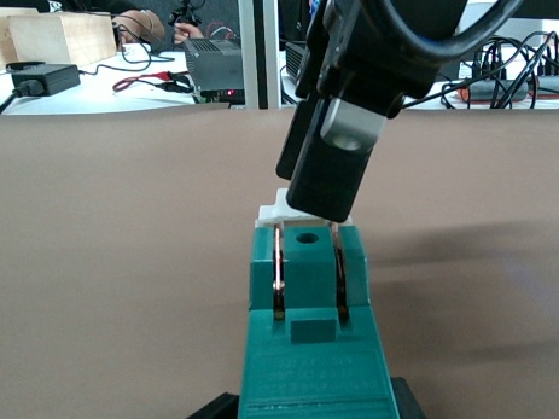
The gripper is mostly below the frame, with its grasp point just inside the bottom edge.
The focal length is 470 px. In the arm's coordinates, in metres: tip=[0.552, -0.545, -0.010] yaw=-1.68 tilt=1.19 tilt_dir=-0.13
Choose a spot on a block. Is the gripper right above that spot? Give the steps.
Block: at (312, 365)
Going straight down, the gripper lands at: (313, 401)
Offset right in the image ≈ 0.000 m
Offset up in the image ≈ -0.019 m (measured parallel to the ground, though from here the point appears above the landing spot)
Image right, in the arm's axes = (cos(yaw), sin(yaw)) = (cos(-1.68), sin(-1.68)) = (-0.109, -0.994)
Image up, in the arm's axes = (-sin(yaw), cos(yaw)) = (0.994, -0.109)
Move = offset right × image right + offset up × image up = 0.000 × (-0.109, -0.994) + (-0.019) × (0.994, -0.109) = (-0.019, 0.002) m
New position = tip + move = (0.552, -0.545) + (-0.019, 0.002) = (0.533, -0.543) m
Distance to move = √((-0.019)² + 0.002²) = 0.019 m
Lined up (within 0.02 m)? 0.019 < 0.02, so yes
